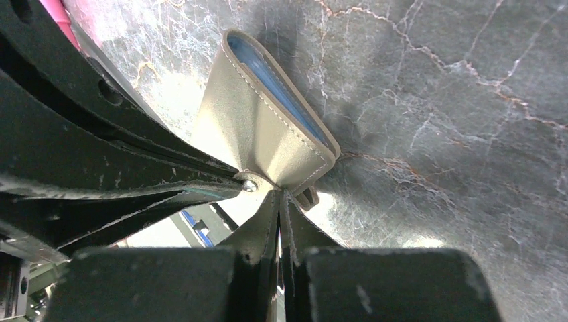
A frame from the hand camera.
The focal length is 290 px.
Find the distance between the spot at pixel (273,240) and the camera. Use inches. 3.3 inches.
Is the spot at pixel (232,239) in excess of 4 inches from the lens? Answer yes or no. No.
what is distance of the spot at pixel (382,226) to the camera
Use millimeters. 126 millimeters.
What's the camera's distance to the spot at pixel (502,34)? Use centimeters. 7.2 centimeters.
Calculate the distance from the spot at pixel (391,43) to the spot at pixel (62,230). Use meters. 0.128 meters.
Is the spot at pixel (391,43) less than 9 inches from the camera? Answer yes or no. Yes.
